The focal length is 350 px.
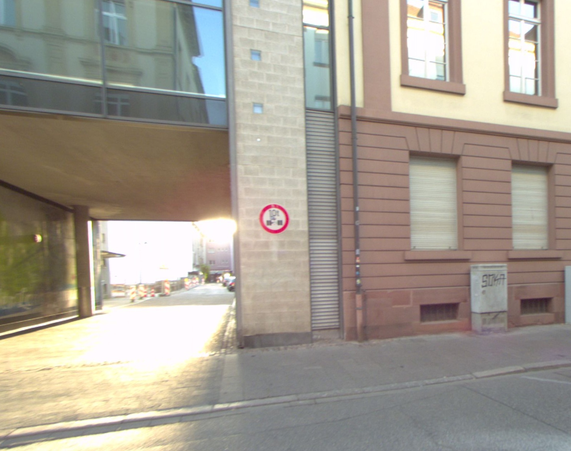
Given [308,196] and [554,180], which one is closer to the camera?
[308,196]

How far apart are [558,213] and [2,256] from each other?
14.9 meters

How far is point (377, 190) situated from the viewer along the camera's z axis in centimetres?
721

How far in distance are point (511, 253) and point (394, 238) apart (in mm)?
3014

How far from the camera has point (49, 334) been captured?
11.3 metres

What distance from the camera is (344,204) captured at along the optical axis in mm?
7070

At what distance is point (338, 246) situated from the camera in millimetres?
7041

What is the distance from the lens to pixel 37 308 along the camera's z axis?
12833mm

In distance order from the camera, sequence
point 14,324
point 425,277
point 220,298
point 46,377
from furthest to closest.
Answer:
point 220,298 > point 14,324 > point 425,277 > point 46,377

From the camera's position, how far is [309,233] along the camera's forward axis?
23.7ft

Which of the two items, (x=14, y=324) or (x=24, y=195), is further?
(x=24, y=195)

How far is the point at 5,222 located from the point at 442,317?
40.4 feet

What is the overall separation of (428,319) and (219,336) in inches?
208

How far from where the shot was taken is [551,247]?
7703 millimetres

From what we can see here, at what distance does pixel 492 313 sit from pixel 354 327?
3.11 meters

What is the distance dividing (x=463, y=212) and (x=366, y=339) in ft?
11.8

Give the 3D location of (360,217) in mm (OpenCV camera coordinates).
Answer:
(1581, -157, 7085)

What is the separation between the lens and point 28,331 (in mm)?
12006

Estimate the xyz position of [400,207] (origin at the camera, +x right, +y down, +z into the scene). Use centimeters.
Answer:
(245, -39, 715)

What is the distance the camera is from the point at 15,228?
40.4 ft

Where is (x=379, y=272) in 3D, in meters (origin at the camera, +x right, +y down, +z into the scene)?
(2.00, 0.94, 6.97)

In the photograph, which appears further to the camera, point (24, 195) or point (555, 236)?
point (24, 195)

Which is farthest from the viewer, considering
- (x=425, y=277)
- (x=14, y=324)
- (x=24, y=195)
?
(x=24, y=195)
